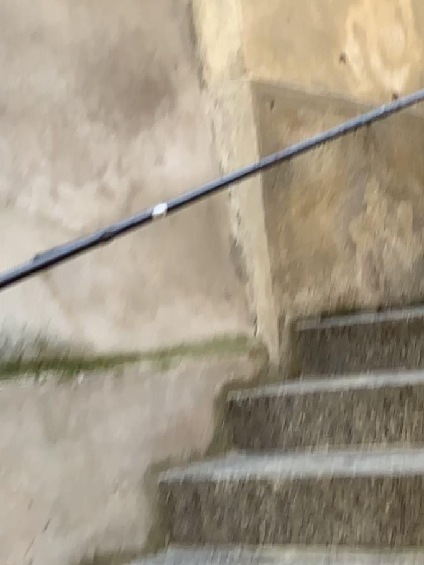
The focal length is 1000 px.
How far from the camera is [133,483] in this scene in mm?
2382

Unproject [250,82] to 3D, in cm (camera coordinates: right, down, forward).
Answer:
(11, -61, 299)

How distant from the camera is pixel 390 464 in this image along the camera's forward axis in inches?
82.3

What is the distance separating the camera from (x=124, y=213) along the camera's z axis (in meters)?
2.59

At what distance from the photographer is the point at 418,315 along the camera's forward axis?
274 centimetres

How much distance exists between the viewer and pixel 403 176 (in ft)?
11.8

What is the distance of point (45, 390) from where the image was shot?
7.39ft

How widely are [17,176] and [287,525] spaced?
1020mm

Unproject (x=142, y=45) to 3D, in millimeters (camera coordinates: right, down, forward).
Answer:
(-199, -685, 2868)

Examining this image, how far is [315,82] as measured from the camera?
128 inches

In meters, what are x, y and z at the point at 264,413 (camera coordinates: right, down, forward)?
(0.14, 0.34, 2.58)

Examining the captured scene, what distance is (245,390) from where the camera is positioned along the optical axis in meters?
2.65

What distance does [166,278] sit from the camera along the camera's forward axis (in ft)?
8.74
